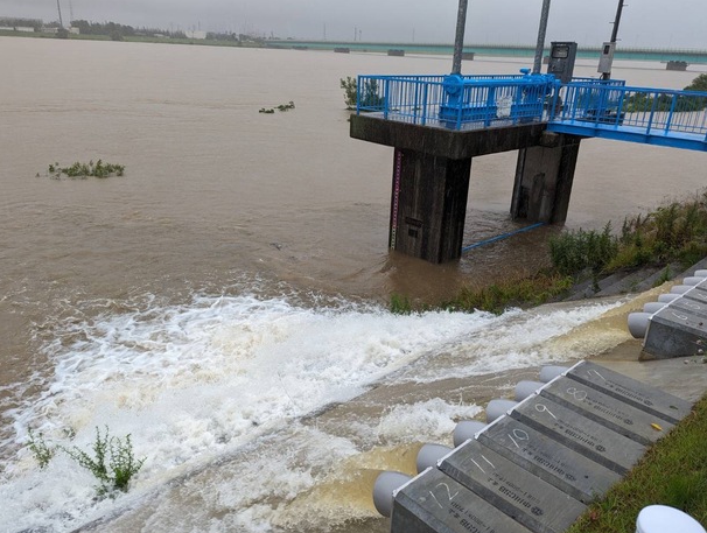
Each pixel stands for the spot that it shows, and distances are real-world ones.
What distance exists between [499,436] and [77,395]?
6.35 metres

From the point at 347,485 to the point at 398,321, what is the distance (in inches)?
208

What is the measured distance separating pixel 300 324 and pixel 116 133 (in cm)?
2329

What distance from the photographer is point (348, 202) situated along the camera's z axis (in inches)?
756

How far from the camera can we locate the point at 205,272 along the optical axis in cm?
1292

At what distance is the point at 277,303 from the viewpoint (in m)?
11.3

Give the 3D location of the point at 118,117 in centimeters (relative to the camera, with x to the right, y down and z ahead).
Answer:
(-1381, -878, 3389)

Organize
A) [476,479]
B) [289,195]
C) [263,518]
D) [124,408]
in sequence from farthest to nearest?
[289,195], [124,408], [263,518], [476,479]

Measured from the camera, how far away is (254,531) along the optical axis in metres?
4.68

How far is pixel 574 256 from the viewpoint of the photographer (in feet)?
38.8

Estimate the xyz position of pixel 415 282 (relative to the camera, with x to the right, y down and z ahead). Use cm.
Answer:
(139, 36, 1266)

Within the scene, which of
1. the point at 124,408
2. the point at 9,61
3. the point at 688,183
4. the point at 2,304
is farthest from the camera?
the point at 9,61

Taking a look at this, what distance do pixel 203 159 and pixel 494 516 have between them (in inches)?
900

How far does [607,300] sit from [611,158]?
77.6 ft

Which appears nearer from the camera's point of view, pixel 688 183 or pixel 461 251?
pixel 461 251

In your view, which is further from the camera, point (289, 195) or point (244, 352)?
point (289, 195)

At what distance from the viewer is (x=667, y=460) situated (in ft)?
12.7

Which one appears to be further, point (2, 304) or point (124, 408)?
point (2, 304)

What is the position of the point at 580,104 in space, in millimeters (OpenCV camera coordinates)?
(5982, -4275, 14997)

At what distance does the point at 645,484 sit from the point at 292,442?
355 cm

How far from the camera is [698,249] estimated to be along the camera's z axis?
10423 millimetres

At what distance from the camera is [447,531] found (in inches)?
138

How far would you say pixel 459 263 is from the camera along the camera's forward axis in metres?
13.7
